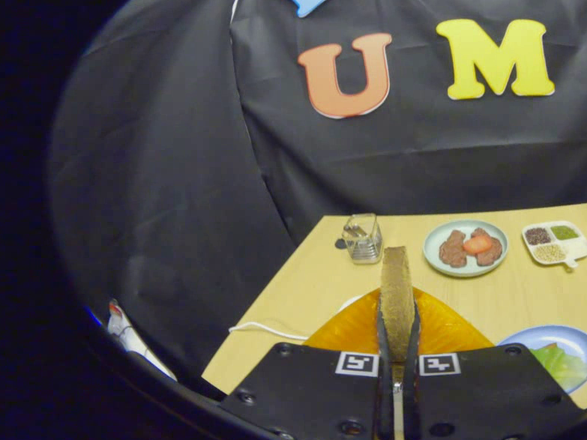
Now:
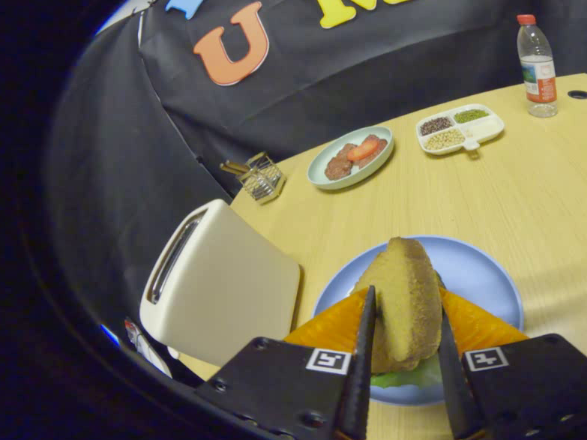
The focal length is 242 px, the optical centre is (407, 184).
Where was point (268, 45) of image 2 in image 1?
[387, 91]
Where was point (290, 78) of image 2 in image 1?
[401, 138]
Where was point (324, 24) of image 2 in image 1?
[452, 93]
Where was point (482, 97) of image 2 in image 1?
[568, 212]
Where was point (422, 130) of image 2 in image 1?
[528, 238]
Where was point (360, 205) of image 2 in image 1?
[484, 298]
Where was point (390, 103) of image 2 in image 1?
[485, 191]
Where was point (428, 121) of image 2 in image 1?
[531, 229]
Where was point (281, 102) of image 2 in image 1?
[382, 158]
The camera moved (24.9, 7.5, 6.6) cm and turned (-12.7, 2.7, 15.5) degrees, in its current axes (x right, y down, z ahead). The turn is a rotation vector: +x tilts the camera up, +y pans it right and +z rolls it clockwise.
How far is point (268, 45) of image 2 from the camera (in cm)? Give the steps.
Same point in image 1: (387, 91)
Lens distortion: too large to triangulate
Estimated depth ≈ 53.8 cm
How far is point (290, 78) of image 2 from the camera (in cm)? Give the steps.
Same point in image 1: (401, 138)
Lens distortion: too large to triangulate
Estimated depth ≈ 62.0 cm
